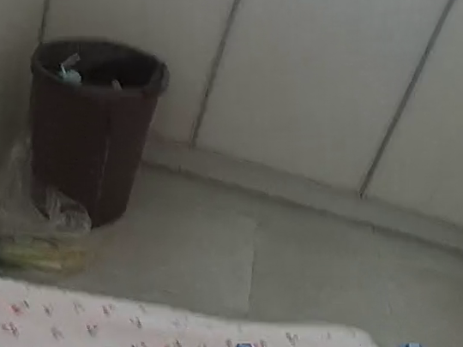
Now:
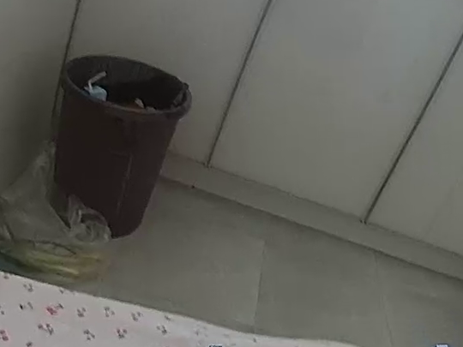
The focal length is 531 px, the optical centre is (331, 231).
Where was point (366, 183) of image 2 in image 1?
[360, 156]
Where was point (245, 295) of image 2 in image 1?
[238, 279]
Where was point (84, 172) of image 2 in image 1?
[61, 160]
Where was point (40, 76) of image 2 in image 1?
[13, 65]
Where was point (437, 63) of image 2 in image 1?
[428, 26]
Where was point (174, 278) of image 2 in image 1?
[162, 266]
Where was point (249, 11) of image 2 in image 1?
out of view
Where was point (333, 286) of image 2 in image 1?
[330, 265]
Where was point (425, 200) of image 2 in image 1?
[423, 171]
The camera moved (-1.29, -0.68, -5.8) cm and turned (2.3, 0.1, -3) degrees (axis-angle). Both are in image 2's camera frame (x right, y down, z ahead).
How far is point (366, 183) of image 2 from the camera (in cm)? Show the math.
In image 1: (360, 156)
Lens distortion: small
With the camera's turn undone = (360, 156) rotated by (-2.3, -0.1, 3) degrees = (362, 179)
Shift in x = 362 − 366 = -4 px, too small to triangulate
Estimated depth ≈ 126.2 cm
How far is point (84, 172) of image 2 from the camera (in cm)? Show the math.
In image 1: (61, 160)
Lens distortion: too large to triangulate
Estimated depth ≈ 89.9 cm
